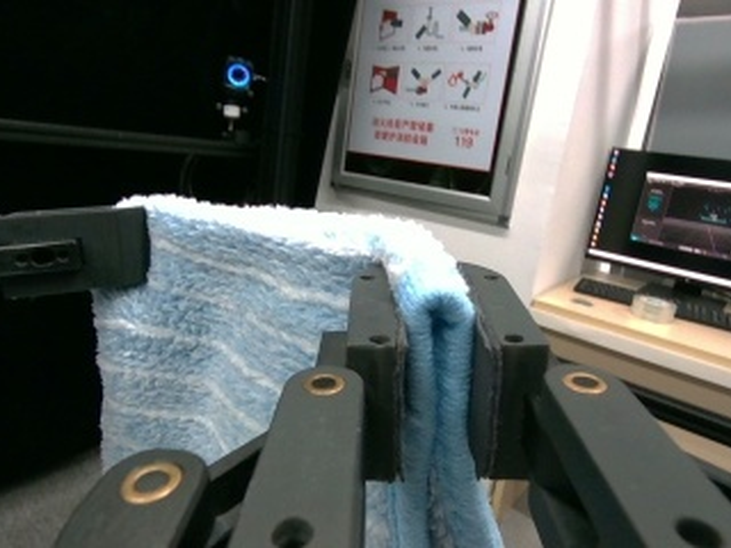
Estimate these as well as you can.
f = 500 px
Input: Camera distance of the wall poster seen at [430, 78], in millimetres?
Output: 1365 mm from the camera.
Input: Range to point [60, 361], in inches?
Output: Roughly 56.2 in from the viewpoint.
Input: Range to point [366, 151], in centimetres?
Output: The camera is 154.0 cm from point [366, 151].
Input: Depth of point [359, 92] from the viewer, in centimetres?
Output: Somewhere near 152.2 cm.
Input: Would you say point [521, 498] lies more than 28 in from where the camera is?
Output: Yes.
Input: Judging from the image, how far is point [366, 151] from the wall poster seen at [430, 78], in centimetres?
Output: Best guess: 29.6 cm.
